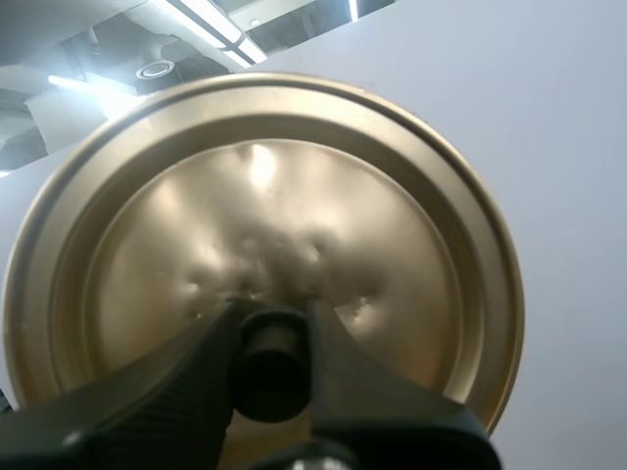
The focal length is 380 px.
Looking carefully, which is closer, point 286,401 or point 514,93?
point 286,401

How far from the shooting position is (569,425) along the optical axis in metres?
0.34

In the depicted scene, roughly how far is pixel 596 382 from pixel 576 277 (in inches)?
3.71

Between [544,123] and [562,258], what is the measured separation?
113mm

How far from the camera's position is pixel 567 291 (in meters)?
0.32

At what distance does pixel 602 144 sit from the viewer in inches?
11.63

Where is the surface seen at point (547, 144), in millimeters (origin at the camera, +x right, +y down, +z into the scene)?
(180, -71, 300)

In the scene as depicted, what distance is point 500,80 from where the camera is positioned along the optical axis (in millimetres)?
289

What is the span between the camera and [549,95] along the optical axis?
0.953 feet

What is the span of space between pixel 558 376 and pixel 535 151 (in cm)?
19.7

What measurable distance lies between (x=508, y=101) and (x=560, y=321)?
0.19 metres

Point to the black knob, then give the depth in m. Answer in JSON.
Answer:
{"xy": [272, 368], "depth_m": 0.108}

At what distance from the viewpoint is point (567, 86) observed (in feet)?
0.94

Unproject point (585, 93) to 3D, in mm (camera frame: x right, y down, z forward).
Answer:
(203, -108, 289)

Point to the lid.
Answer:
[264, 206]

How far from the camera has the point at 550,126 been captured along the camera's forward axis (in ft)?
0.97

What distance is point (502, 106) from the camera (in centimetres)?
29.6

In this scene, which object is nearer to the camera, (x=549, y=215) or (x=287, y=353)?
(x=287, y=353)
